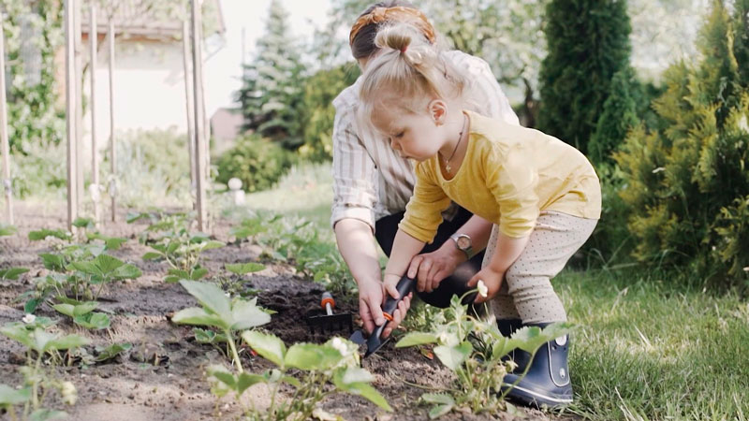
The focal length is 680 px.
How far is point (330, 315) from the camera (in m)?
2.064
